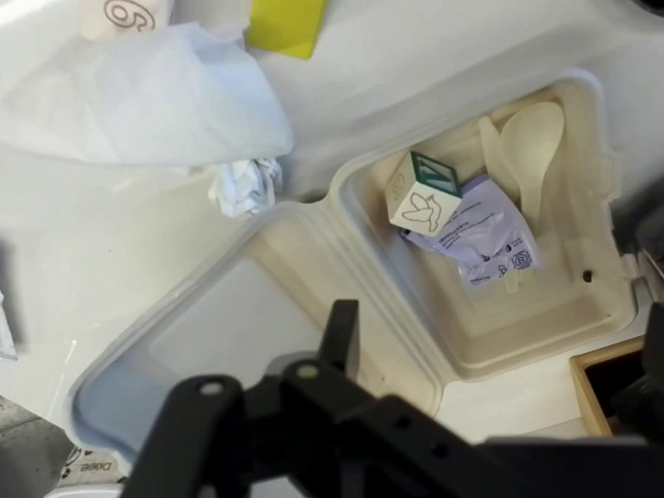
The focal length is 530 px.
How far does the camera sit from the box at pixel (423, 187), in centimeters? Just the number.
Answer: 27.7
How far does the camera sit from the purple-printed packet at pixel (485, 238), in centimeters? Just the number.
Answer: 33.6
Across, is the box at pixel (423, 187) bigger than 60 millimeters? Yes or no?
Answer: no
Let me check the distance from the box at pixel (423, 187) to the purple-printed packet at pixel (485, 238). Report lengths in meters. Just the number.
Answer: 0.076
